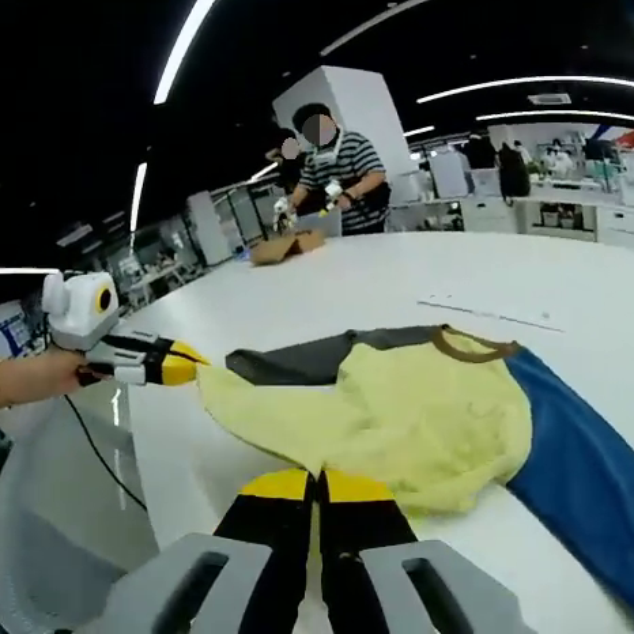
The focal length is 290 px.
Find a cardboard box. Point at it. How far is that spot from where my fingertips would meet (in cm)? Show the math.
Where the fingertips would meet: at (334, 450), depth ~ 12.8 cm
Cardboard box: at (270, 252), depth ~ 136.3 cm
Forward = object depth - fingertip depth = 136.3 - 12.8 = 123.5 cm
Right of the fingertips ~ -21.0 cm
Down from the fingertips ~ -45.0 cm
Total distance = sqrt(forward**2 + right**2 + down**2) = sqrt(123.5**2 + (-21.0)**2 + (-45.0)**2) = 133.1 cm
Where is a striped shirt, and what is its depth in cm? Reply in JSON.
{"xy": [358, 158], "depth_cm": 133.1}
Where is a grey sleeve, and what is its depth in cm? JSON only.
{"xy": [309, 362], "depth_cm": 46.9}
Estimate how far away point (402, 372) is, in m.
0.361
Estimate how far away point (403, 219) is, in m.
2.716
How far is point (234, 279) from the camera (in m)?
1.317
